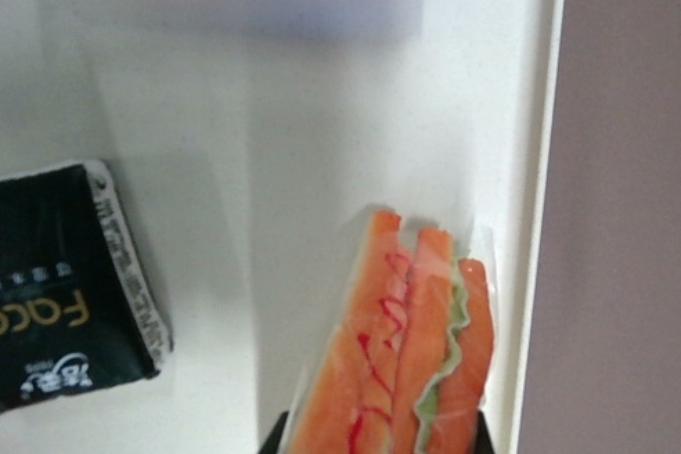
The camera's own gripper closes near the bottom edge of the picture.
For the TCP to aim directly at the tray seen at [248, 125], the required in-plane correction is 5 cm left and 9 cm up.
For the TCP to aim directly at the black packet seen at [54, 285], the required in-plane correction is 10 cm left and 4 cm up.
For the TCP to aim directly at the sandwich seen at [393, 389], the required in-plane correction is 0 cm right and 2 cm up.
The forward distance from the fingertips along the gripper's pointing direction to the black packet seen at [54, 285] is 1 cm.
The sandwich seen at [393, 389] sits 13 cm from the camera.
The axial distance from the jaws to the tray seen at [248, 125] is 4 cm.
